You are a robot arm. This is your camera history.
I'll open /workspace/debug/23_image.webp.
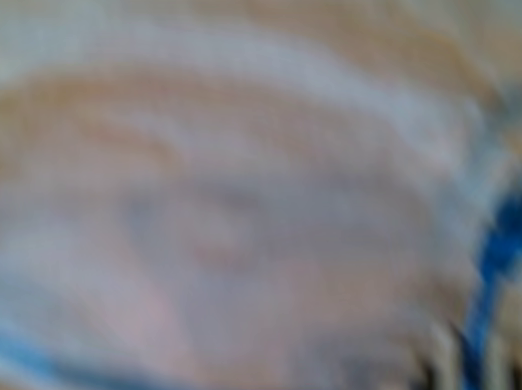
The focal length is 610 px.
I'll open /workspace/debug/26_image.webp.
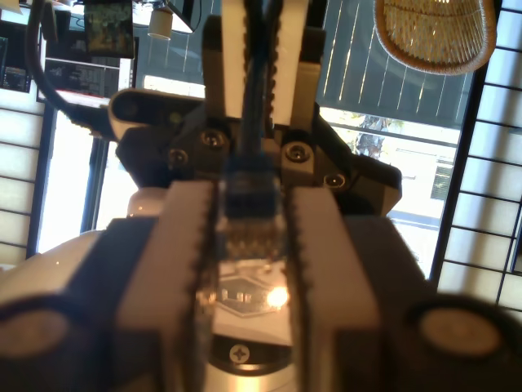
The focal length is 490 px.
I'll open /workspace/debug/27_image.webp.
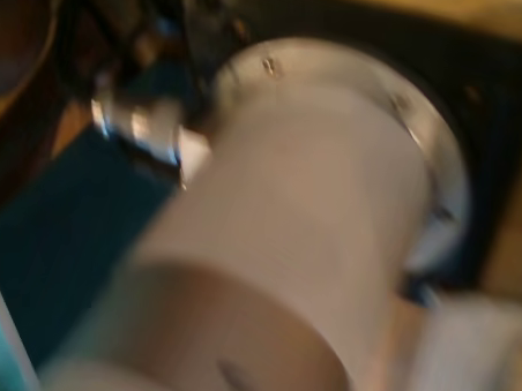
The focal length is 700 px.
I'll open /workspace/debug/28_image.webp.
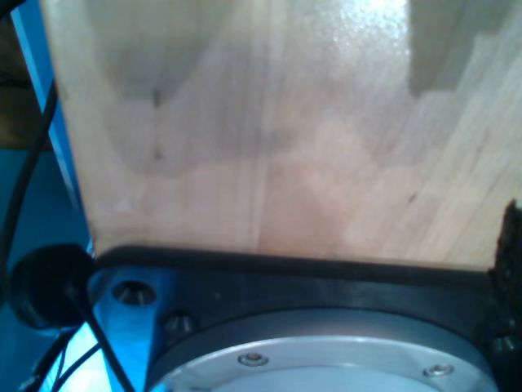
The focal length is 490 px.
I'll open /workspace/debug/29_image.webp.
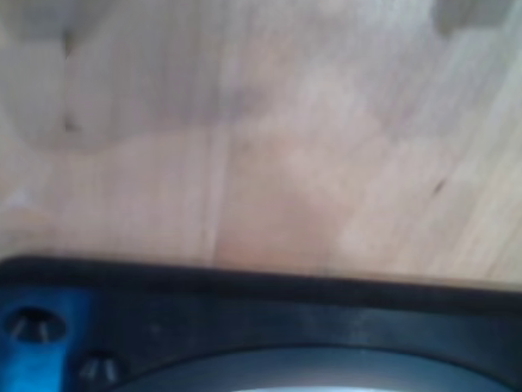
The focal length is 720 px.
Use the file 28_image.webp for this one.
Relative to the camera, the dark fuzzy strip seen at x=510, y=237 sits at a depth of 12.4 cm.
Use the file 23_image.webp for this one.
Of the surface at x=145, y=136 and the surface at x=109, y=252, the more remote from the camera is the surface at x=109, y=252.
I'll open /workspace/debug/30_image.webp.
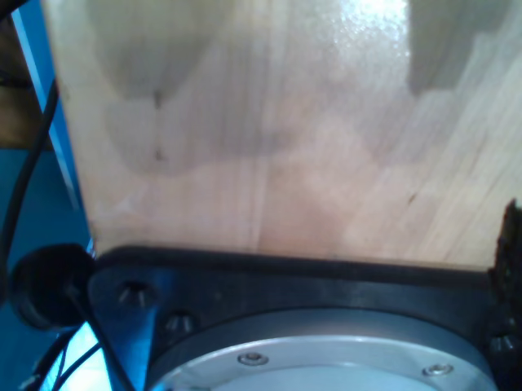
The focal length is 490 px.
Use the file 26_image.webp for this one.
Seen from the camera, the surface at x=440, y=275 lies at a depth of 204.9 cm.
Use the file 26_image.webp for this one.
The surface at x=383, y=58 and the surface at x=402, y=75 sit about 11.7 cm from each other.
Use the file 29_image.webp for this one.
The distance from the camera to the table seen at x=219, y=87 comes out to 10.0 cm.
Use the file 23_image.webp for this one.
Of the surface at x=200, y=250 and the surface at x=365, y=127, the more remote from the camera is the surface at x=200, y=250.
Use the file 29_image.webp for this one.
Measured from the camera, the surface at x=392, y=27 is 9.5 cm away.
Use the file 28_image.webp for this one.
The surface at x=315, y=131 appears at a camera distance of 10.0 cm.
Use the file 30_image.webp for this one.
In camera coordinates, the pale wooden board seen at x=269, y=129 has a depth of 10.0 cm.
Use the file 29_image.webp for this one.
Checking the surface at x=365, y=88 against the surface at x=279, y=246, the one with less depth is the surface at x=365, y=88.
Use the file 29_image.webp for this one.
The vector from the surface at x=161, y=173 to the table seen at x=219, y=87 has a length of 1.9 cm.
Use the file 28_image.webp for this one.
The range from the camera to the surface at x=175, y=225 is 12.0 cm.
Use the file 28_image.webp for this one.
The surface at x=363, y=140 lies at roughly 10.2 cm from the camera.
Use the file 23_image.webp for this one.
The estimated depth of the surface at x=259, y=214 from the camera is 27.6 cm.
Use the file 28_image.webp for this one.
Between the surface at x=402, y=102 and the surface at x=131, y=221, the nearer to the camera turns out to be the surface at x=402, y=102.
